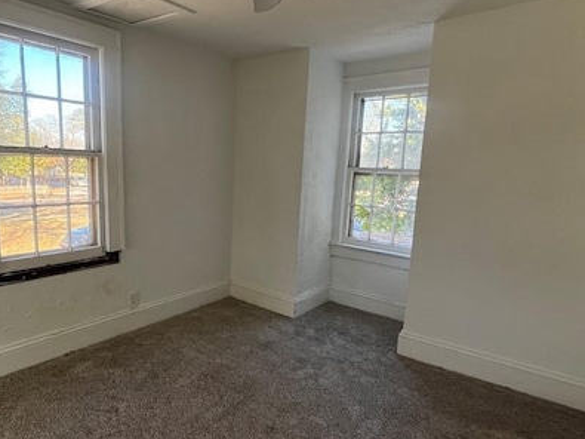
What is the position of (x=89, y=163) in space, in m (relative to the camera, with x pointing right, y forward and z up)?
(-1.41, 2.56, 0.39)

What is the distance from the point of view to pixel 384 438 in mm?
2026

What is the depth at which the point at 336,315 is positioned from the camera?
3.61 meters

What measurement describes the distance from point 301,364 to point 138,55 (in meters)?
2.46

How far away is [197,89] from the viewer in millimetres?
3257

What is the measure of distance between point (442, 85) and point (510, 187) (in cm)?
75

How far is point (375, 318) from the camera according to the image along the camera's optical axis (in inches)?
142

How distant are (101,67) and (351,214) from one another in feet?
8.19

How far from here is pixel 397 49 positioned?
3.31 metres

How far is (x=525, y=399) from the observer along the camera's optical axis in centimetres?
251

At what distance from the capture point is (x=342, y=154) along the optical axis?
381 cm

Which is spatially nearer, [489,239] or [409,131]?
[489,239]

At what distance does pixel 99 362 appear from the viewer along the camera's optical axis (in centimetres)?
241

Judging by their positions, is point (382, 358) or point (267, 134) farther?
point (267, 134)

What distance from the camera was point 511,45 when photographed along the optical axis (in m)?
2.48

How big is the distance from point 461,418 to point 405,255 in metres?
1.51

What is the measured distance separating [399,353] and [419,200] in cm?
109

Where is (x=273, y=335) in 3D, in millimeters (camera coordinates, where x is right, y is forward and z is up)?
(-169, 3062, -905)

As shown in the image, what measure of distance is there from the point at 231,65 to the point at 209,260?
5.85ft

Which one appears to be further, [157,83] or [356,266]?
[356,266]

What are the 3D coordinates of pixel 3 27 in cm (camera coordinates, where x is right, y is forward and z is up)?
(-162, 202, 108)

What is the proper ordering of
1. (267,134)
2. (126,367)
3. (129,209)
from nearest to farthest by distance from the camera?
(126,367) < (129,209) < (267,134)

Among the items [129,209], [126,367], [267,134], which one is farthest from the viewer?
[267,134]
